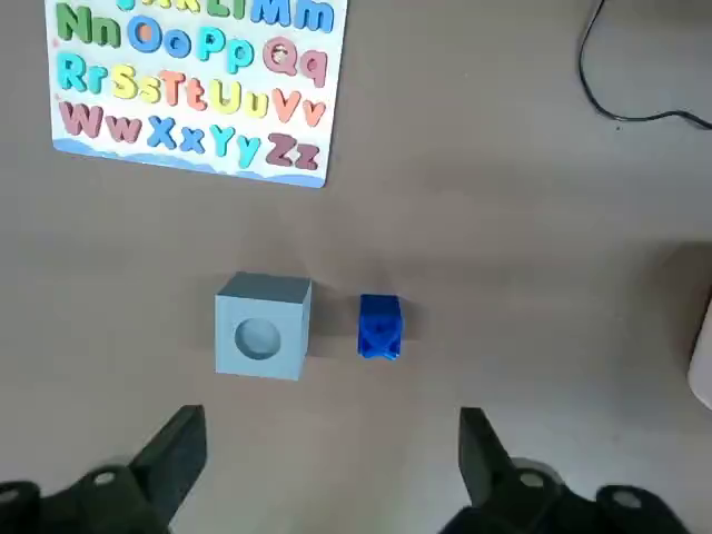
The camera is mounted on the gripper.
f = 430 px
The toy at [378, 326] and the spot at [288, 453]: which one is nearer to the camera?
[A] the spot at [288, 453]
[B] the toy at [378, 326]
B
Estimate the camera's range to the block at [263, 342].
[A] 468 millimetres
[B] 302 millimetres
A
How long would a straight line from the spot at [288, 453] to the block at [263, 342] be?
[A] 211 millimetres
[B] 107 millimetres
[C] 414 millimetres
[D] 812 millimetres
A
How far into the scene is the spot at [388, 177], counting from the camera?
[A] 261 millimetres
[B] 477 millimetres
B
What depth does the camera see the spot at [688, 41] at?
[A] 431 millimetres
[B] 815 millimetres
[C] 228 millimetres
A
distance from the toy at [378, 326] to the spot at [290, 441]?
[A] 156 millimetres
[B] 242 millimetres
B
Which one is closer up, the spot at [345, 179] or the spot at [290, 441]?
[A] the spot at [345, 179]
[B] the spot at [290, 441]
A
